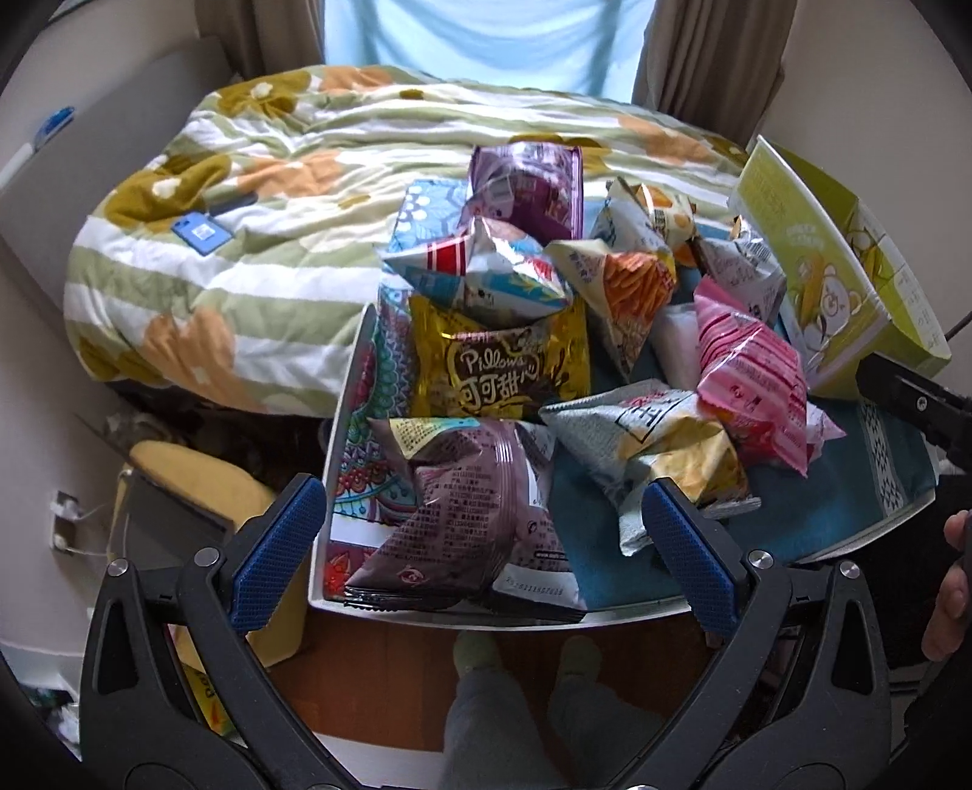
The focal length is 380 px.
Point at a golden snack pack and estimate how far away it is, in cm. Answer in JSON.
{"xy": [474, 371], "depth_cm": 21.4}
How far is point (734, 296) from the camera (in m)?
0.249
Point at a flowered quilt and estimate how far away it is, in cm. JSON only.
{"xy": [251, 324], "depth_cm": 49.6}
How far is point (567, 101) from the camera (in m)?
0.849
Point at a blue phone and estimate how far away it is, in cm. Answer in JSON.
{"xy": [197, 228], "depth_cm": 52.2}
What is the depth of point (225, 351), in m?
0.486
